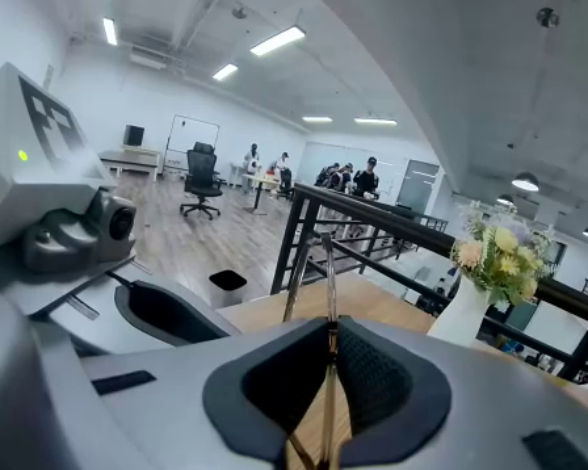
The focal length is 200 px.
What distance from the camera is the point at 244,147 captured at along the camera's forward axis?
17.828ft

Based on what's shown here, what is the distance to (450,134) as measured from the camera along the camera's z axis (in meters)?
2.188

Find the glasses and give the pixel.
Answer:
(332, 292)

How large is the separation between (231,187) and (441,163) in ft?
17.268

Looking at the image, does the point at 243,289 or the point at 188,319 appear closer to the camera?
the point at 188,319

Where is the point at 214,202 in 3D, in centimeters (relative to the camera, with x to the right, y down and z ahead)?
(-165.0, -64.0, 404.8)

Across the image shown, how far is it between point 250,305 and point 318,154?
5326 mm

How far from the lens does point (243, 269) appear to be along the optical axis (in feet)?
6.718

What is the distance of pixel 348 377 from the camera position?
0.300ft

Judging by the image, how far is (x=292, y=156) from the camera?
5.377 m

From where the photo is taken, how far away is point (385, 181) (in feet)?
14.786

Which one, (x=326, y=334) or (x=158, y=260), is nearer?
(x=326, y=334)

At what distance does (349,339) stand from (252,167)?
5.388 metres

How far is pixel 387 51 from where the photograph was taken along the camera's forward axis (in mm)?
990

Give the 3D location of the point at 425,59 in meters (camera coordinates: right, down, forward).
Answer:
(1.119, -1.591, 1.137)

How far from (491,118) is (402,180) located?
2461 mm

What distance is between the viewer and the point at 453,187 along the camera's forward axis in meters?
4.093

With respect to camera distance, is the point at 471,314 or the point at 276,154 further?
the point at 276,154
